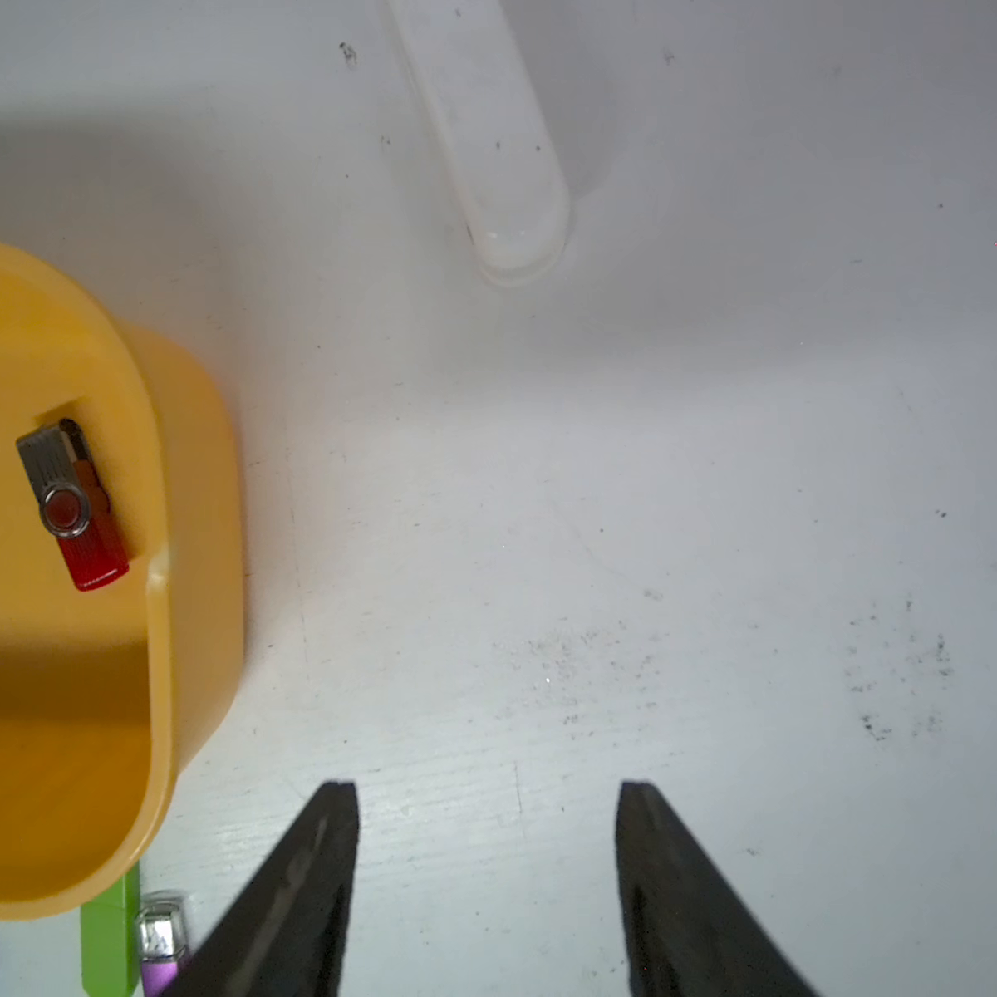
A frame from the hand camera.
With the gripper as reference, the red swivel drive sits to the left.
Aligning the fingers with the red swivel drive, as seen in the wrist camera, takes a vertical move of 0.1 in up.
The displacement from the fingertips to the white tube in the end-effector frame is 0.1 in right, 3.9 in up and 4.4 in forward.
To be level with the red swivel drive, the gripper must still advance 4.1 in.
